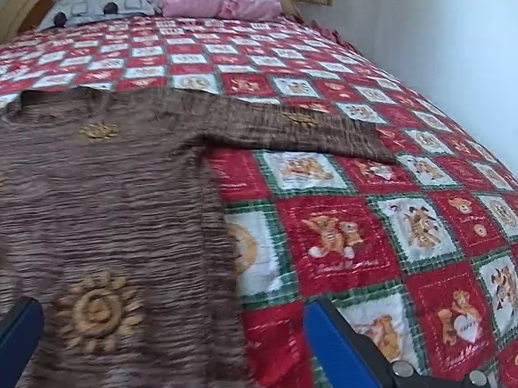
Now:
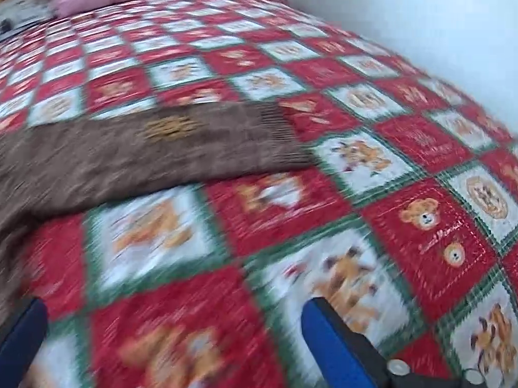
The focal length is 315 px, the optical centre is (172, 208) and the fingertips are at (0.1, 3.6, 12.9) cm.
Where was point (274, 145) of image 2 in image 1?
[373, 147]
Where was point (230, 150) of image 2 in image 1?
[347, 142]
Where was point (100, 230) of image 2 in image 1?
[269, 161]
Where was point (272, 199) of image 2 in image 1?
[376, 172]
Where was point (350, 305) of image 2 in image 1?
[424, 231]
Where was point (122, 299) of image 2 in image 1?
[298, 197]
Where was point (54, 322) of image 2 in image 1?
[247, 203]
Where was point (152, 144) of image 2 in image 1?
[292, 125]
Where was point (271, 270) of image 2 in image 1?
[382, 203]
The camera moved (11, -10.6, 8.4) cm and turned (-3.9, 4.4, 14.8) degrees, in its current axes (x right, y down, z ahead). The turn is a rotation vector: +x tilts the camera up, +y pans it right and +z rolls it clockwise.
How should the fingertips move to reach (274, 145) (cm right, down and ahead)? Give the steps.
Match in image 1: (373, 147)
Lens distortion: too large to triangulate
Estimated depth ≈ 26.3 cm
Right of the camera ≈ 9.0 cm
Down from the camera ≈ -5.5 cm
Offset = (right, down, depth) - fingertips = (9.0, -5.5, 26.3) - (0.1, 3.6, 12.9) = (8.9, -9.1, 13.4) cm
Between the fingers? no
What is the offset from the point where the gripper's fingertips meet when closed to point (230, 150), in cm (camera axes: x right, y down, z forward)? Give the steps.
Match in image 1: (347, 142)
Lens distortion: too large to triangulate
Estimated depth ≈ 26.6 cm
Right of the camera ≈ 5.1 cm
Down from the camera ≈ -5.1 cm
Offset = (right, down, depth) - fingertips = (5.1, -5.1, 26.6) - (0.1, 3.6, 12.9) = (5.0, -8.7, 13.7) cm
Between the fingers? no
